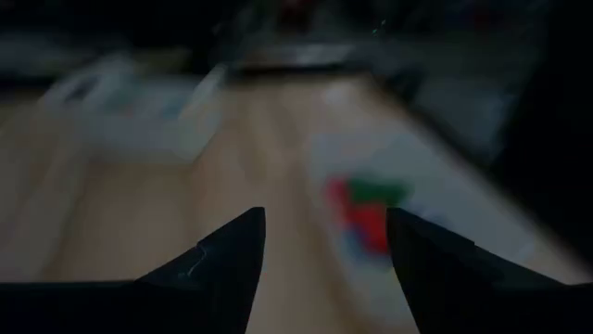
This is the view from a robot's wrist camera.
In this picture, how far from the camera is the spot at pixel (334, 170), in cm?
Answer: 37.5
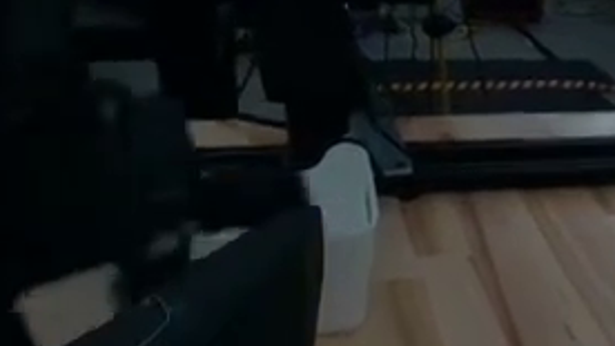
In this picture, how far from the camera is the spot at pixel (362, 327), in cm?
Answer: 50.1
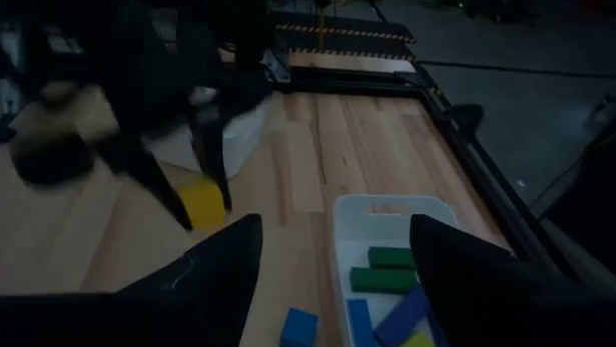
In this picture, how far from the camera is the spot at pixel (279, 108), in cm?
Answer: 61.1
